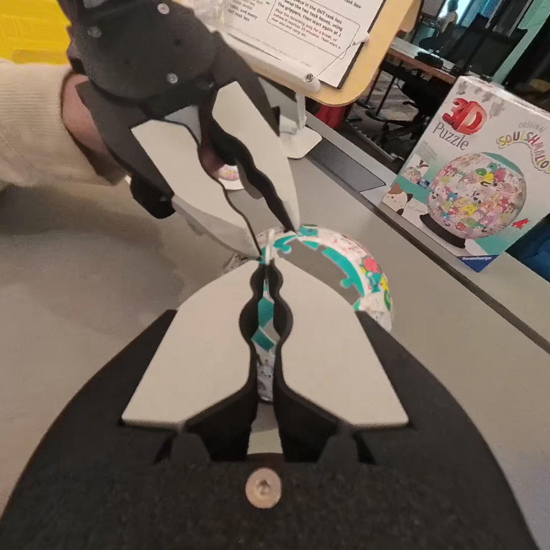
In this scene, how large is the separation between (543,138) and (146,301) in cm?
47.7

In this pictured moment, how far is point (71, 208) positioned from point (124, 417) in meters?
0.337

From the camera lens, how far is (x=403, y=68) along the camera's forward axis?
2.296 m

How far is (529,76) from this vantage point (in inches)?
46.52

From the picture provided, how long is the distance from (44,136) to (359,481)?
0.285 meters

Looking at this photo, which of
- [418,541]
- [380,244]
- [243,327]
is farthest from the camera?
[380,244]

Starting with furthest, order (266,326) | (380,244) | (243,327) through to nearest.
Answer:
(380,244) > (266,326) > (243,327)

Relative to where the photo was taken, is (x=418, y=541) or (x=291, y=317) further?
(x=291, y=317)

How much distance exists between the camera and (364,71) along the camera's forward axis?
0.432 metres

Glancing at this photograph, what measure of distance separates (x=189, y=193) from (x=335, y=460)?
5.50 inches

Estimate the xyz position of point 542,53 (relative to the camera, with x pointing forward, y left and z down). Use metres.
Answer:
(1.124, -0.963, -0.796)

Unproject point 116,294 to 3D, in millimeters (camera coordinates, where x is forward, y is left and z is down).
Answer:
(264, 147, 18)

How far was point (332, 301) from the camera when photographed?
0.327ft

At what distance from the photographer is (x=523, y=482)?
0.822 ft

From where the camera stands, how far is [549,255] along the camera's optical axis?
1.789 m

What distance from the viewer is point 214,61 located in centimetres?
17.0

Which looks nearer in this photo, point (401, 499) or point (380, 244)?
point (401, 499)

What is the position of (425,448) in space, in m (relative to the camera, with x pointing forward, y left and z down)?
(0.058, -0.030, 0.035)

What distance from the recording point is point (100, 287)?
26.4 centimetres

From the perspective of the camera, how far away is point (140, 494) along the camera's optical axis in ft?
0.151

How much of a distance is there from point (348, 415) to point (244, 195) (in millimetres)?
398

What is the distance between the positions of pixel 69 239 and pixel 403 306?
1.238 feet
